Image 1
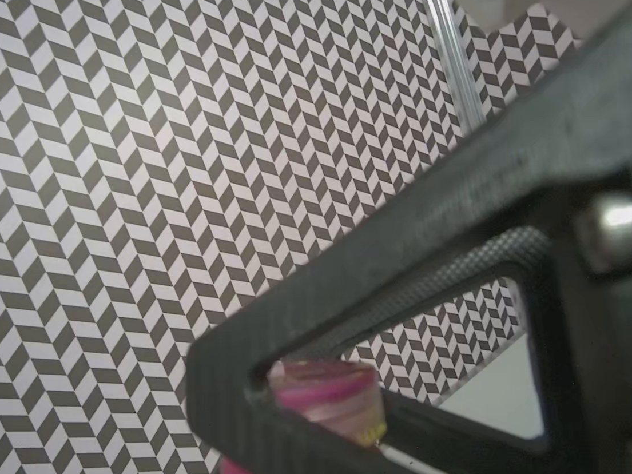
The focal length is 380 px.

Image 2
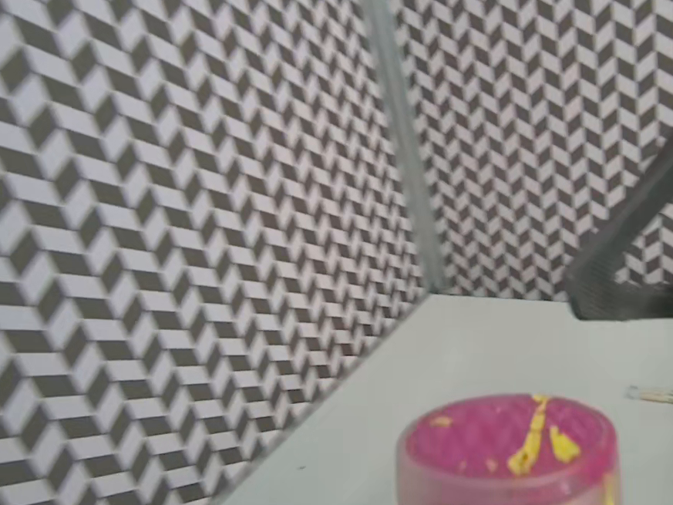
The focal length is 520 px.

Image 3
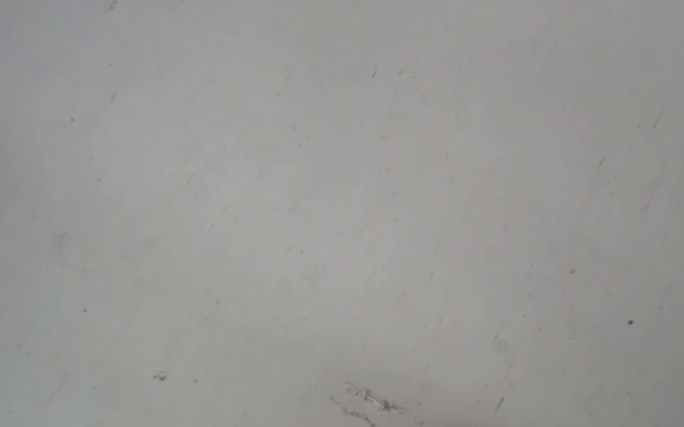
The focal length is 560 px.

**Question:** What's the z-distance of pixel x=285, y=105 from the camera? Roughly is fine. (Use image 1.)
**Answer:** That's 56 cm.

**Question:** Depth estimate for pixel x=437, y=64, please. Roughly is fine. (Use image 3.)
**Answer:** It's roughly 17 cm from the lens.

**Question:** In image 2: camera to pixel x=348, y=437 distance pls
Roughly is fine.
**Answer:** Roughly 58 cm.

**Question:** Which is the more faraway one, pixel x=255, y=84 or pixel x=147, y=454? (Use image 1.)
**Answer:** Pixel x=255, y=84, I'd say.

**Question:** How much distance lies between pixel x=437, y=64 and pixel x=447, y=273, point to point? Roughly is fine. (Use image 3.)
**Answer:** Looks like 6 cm.

